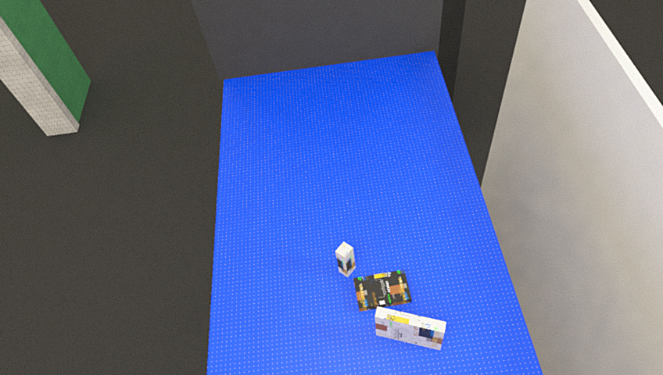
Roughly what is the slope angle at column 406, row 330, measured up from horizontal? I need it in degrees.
90
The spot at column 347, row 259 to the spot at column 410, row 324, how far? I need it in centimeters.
16
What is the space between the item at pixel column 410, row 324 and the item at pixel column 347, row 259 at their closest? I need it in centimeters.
11
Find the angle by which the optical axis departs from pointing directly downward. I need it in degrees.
37
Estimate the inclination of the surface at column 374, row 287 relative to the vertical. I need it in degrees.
90
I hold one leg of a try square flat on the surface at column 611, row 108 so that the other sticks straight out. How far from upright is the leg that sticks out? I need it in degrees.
90
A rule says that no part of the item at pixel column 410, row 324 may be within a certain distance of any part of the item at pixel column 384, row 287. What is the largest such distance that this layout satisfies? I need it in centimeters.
3
